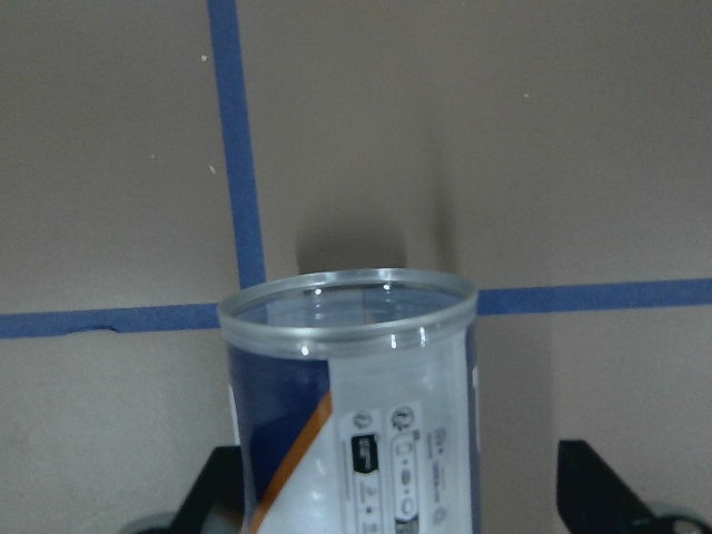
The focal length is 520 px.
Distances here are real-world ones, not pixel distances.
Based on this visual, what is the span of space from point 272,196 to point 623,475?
17.3 centimetres

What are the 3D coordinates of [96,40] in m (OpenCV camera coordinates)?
(-0.093, -0.082, 0.184)

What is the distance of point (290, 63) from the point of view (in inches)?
7.20

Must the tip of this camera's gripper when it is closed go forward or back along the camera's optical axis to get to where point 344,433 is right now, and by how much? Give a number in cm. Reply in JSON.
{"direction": "back", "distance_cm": 3.7}

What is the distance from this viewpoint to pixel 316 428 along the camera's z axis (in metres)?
0.124

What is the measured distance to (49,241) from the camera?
19.6 cm

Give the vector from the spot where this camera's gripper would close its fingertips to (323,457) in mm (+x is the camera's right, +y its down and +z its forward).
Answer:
(-21, -12, -35)

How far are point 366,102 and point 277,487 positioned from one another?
12.8 cm

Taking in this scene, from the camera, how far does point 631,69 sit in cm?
17.8

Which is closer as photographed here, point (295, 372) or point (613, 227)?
point (295, 372)

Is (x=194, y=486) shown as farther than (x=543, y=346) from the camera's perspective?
No

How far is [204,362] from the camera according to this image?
200mm

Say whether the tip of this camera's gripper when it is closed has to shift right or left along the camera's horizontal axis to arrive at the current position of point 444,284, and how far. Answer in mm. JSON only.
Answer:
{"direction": "right", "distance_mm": 20}

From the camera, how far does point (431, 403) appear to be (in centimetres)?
12.7

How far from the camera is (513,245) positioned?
0.621 feet

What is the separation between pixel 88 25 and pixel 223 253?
9.4 cm

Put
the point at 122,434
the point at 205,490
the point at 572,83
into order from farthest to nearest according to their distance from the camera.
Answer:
the point at 122,434 → the point at 572,83 → the point at 205,490

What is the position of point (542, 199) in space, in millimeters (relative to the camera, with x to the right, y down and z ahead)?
(67, -25, 186)

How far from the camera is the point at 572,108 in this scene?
181mm

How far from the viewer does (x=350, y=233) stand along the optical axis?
191 mm

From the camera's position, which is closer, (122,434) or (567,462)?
(567,462)

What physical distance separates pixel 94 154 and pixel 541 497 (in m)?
0.216

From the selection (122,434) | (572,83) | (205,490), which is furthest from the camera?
(122,434)

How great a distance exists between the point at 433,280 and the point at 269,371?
0.083 metres

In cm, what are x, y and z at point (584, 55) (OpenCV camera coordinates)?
(7.9, -7.4, 17.8)

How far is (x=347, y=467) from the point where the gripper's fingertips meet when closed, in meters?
0.039

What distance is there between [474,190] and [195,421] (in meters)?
0.139
